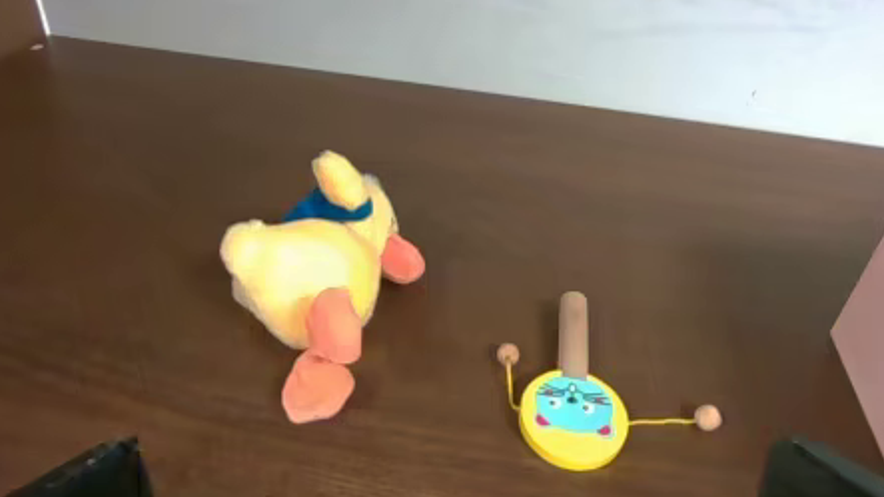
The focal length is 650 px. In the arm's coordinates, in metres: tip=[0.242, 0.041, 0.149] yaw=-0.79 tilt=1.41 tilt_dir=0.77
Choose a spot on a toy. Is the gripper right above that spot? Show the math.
Toy: at (308, 262)
Spot straight below the gripper: below the picture
Offset right in the picture ~ -0.063 m
Offset up in the picture ~ 0.185 m
Picture right, in the arm's axes = (cos(yaw), sin(yaw)) = (cos(-0.79), sin(-0.79)) = (0.704, -0.710)
Picture up, in the arm's axes = (-sin(yaw), cos(yaw)) = (0.710, 0.704)
Move = offset right * picture right + offset up * picture up = -0.063 * (0.704, -0.710) + 0.185 * (0.710, 0.704) = (0.087, 0.175) m
Goal = tip + move = (0.242, 0.041) + (0.087, 0.175) = (0.329, 0.216) m
Length of the move = sqrt(0.087**2 + 0.175**2) = 0.195 m
Lined up (within 0.02 m)? 0.195 >= 0.02, so no
